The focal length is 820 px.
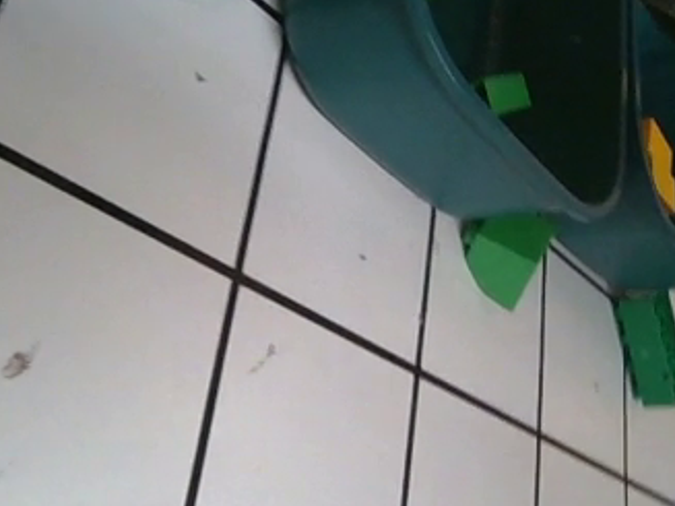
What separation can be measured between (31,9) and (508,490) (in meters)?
0.273

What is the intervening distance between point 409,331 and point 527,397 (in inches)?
3.74

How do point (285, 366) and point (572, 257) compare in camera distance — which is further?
point (572, 257)

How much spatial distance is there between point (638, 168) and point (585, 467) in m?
0.155

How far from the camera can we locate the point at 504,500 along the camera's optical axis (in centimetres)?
35.9

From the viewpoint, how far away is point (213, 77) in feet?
0.865

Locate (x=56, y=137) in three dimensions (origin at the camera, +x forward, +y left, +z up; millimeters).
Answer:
(215, 75, 31)

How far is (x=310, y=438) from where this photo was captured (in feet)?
0.892

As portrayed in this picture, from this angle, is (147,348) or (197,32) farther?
(197,32)

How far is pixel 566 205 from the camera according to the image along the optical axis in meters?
0.304

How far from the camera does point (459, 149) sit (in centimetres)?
29.0

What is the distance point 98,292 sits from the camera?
0.218 m

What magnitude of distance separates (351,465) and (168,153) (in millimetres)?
125

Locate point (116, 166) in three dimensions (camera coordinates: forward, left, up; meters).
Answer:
(0.228, 0.063, 0.025)

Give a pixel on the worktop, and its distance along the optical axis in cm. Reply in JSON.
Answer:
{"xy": [120, 395], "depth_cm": 21.8}

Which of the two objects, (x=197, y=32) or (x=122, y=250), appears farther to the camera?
(x=197, y=32)

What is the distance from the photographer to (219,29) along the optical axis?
26.9 centimetres

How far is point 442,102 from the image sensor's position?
0.265 m
